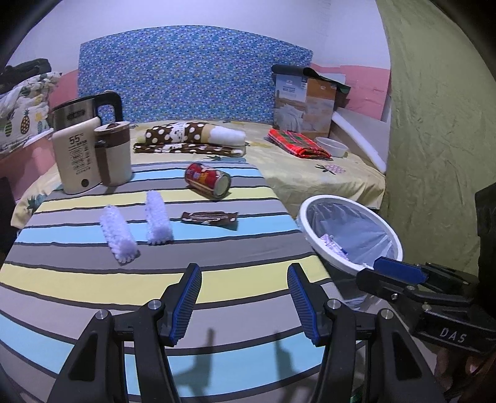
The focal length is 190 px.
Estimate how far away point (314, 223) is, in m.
0.43
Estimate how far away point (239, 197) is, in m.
0.37
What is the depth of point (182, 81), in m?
1.08
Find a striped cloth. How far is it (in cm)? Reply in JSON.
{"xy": [235, 279], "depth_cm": 22.1}
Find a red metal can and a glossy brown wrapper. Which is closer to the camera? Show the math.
Red metal can: at (207, 179), depth ≈ 33.7 cm
Glossy brown wrapper: at (210, 217), depth ≈ 29.7 cm
Depths: 29.7 < 33.7
Closer to the camera: glossy brown wrapper
